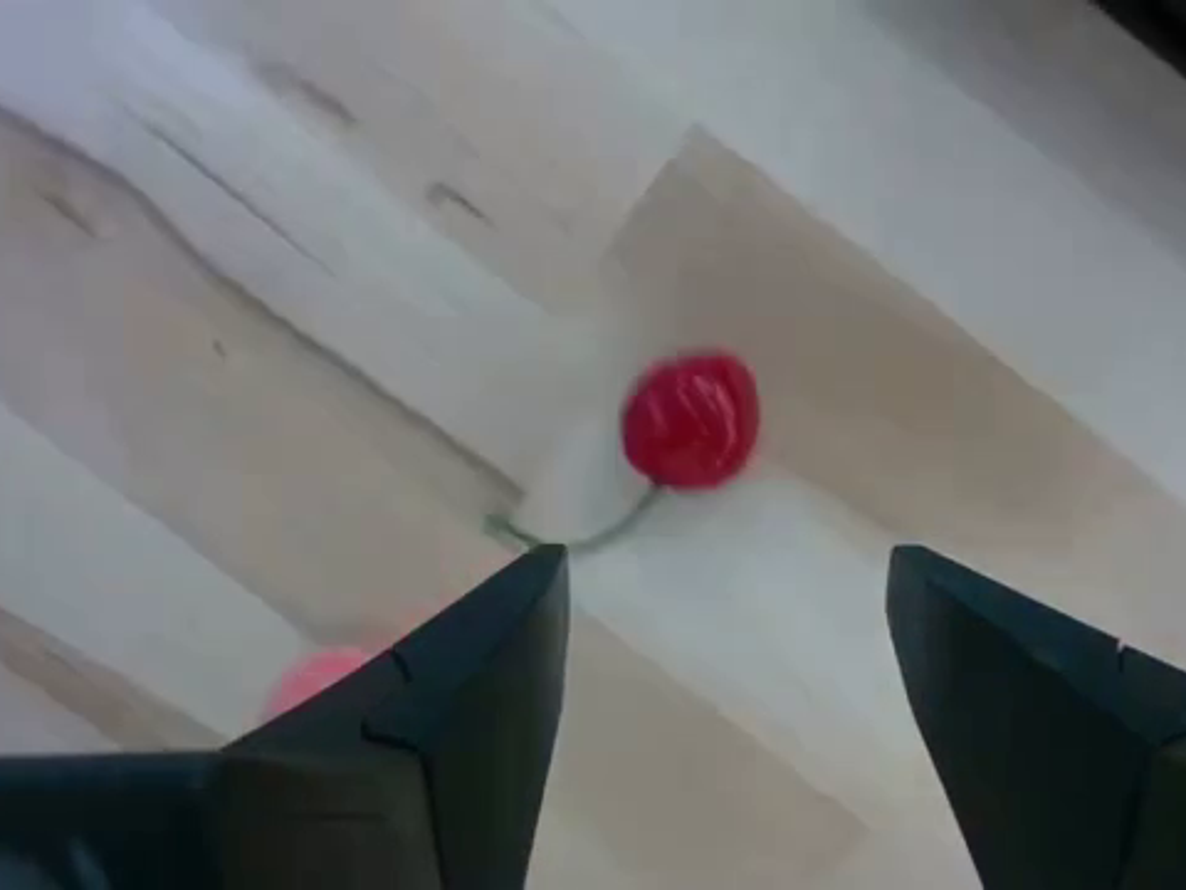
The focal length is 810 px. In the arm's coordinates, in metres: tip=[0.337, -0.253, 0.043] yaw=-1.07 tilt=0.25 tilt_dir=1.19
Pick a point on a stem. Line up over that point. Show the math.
Stem: pixel (638, 510)
Spot straight below the gripper: (768, 496)
Gap right in the image ≈ -0.026 m
Gap up in the image ≈ -0.003 m
Image right, in the arm's axes = (cos(yaw), sin(yaw)) = (cos(-1.07), sin(-1.07)) = (0.480, -0.877)
Image up, in the arm's axes = (-sin(yaw), cos(yaw)) = (0.877, 0.480)
Move = gap right · image right + gap up · image up = -0.026 · (0.480, -0.877) + (-0.003) · (0.877, 0.480) = (-0.015, 0.021) m
Goal = tip + move = (0.337, -0.253) + (-0.015, 0.021) = (0.322, -0.232) m
Distance to move = √((-0.015)² + 0.021²) = 0.026 m
Lined up before the move (within 0.02 m)? 0.026 ≥ 0.02, so no
